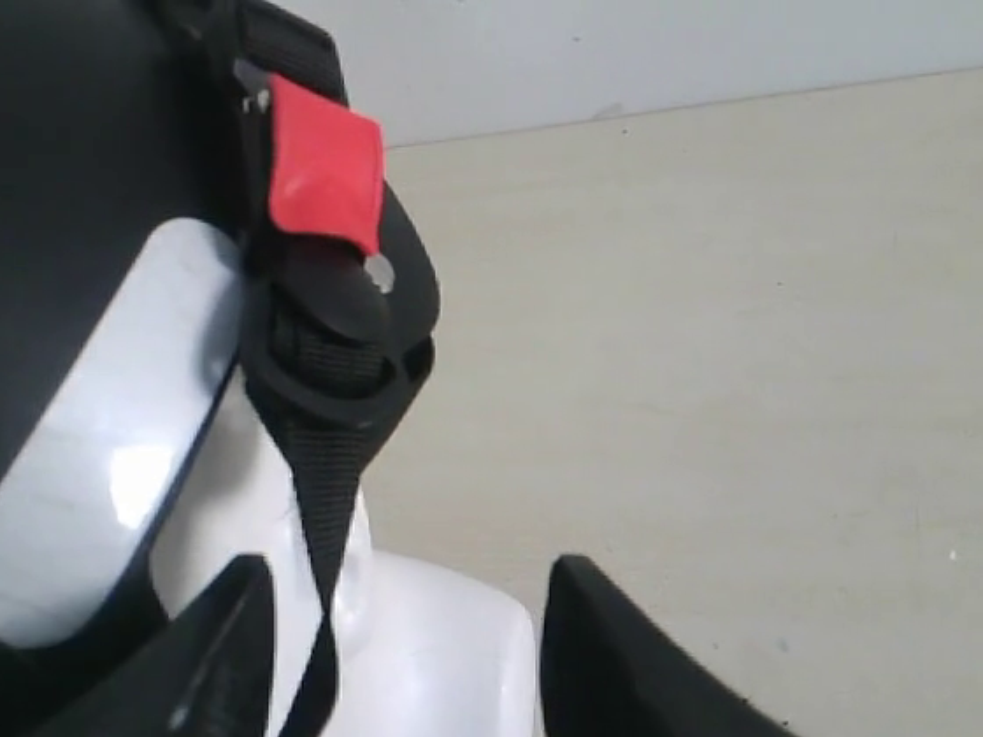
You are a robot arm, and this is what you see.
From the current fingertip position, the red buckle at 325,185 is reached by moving 0.6 inches left, 2.0 inches up and 2.0 inches forward.
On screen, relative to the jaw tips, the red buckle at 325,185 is higher.
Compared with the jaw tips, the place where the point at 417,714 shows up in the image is lower.
